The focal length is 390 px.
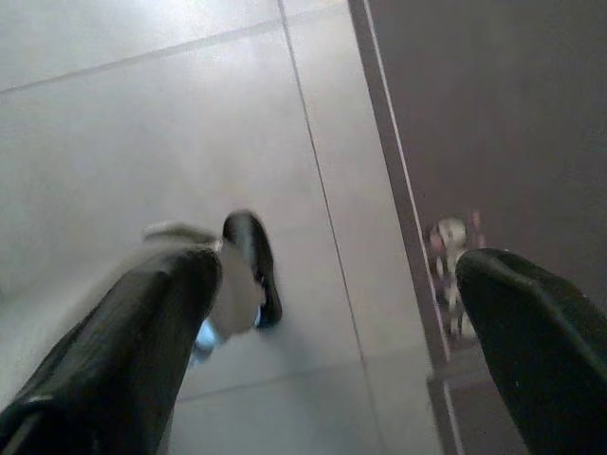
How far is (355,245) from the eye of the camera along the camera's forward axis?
0.628 meters

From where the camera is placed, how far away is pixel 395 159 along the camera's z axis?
0.613 m

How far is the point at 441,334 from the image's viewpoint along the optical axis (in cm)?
62.9

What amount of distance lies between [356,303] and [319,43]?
42.6cm

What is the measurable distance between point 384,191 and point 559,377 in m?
0.567

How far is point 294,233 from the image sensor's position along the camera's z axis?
2.068 feet

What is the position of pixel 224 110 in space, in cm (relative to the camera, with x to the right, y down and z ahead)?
(-12.9, -18.3, 62.1)

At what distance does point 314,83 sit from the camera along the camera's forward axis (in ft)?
2.020

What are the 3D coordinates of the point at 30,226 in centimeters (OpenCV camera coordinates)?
(-45.6, 0.5, 63.9)

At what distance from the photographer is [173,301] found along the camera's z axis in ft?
0.250

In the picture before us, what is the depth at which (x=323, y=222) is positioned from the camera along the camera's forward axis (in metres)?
0.628

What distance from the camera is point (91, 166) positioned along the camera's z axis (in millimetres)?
630

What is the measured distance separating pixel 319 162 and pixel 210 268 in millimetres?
533

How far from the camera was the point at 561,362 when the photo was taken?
6.4 centimetres

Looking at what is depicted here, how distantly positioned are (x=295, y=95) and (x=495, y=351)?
0.585 m

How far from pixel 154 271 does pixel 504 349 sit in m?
0.074

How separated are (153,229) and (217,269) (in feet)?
0.820

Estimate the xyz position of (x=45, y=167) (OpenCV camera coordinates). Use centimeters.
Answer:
(-42.8, -9.2, 63.2)
